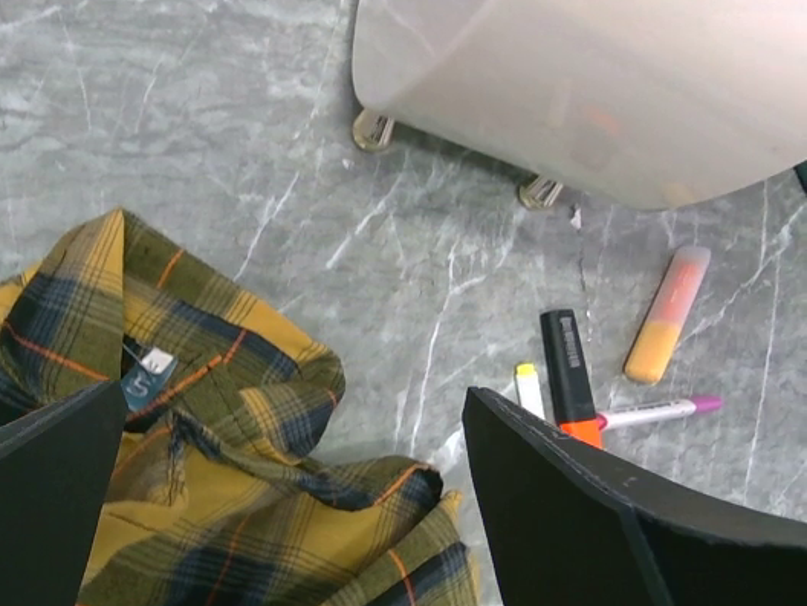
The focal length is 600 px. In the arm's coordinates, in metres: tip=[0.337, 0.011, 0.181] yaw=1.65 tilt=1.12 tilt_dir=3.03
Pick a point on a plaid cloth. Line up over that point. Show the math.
Plaid cloth: pixel (254, 566)
Spot straight below the gripper: (214, 414)
Offset right in the image ≈ 0.034 m
Offset up in the image ≈ -0.068 m
Image right, in the arm's axes = (cos(yaw), sin(yaw)) = (cos(1.65), sin(1.65)) = (-0.079, 0.997)
Image up, in the arm's axes = (-sin(yaw), cos(yaw)) = (-0.997, -0.079)
Move = offset right × image right + offset up × image up = 0.034 × (-0.079, 0.997) + (-0.068) × (-0.997, -0.079) = (0.065, 0.039) m
New position = tip + move = (0.337, 0.011) + (0.065, 0.039) = (0.402, 0.050) m
Distance to move = √(0.065² + 0.039²) = 0.076 m
Lined up before moving (within 0.02 m)? 0.076 ≥ 0.02, so no
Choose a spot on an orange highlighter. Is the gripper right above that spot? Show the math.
Orange highlighter: pixel (648, 360)
Spot straight below the gripper: (214, 414)
Offset right in the image ≈ 0.306 m
Offset up in the image ≈ 0.049 m
Image right, in the arm's axes = (cos(yaw), sin(yaw)) = (cos(1.65), sin(1.65)) = (-0.079, 0.997)
Image up, in the arm's axes = (-sin(yaw), cos(yaw)) = (-0.997, -0.079)
Move = offset right × image right + offset up × image up = 0.306 × (-0.079, 0.997) + 0.049 × (-0.997, -0.079) = (-0.073, 0.301) m
New position = tip + move = (0.337, 0.011) + (-0.073, 0.301) = (0.264, 0.312) m
Distance to move = √((-0.073)² + 0.301²) = 0.310 m
Lined up (within 0.02 m)? 0.310 ≥ 0.02, so no
